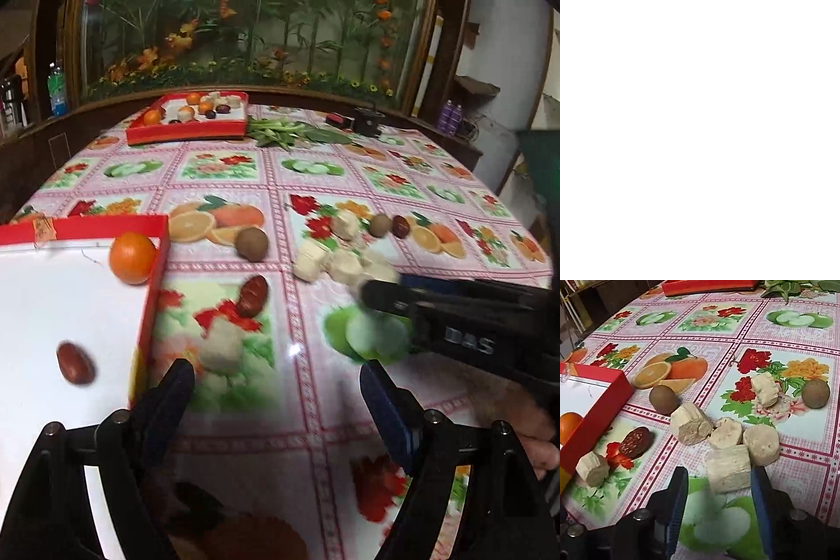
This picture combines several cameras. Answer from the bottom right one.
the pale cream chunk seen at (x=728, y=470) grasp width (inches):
1.0
